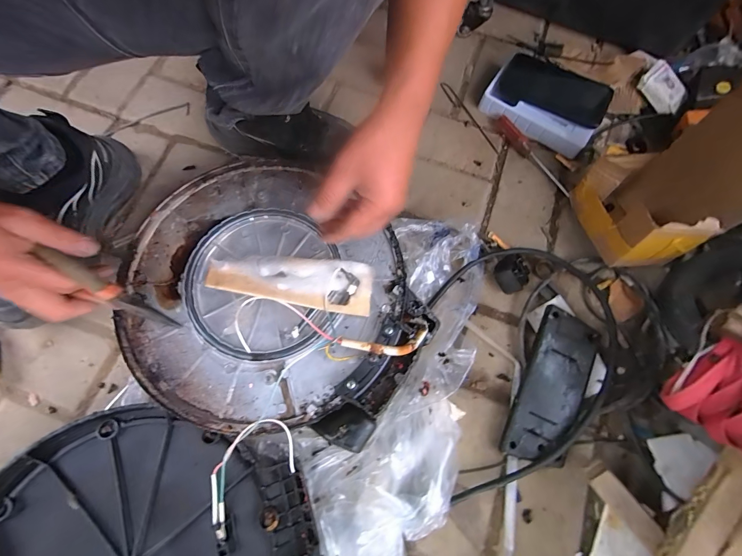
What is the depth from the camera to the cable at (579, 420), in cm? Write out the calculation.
Edge pixels: (513, 246), (513, 482)
Real span across the view ≈ 29.3 cm
Span in pixels = 482 − 246 = 236 px
Focal length ≈ 320 px
Distance = focal length × real span ÷ span in pixels = 320 × 29.3 ÷ 236 = 39.7 cm
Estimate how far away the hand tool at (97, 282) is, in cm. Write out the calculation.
Edge pixels: (36, 245), (163, 324)
Real span across the view ≈ 14.2 cm
Span in pixels = √((163 − 36)² + (324 − 245)²) = 150 px
Distance = focal length × real span ÷ span in pixels = 320 × 14.2 ÷ 150 = 30.3 cm
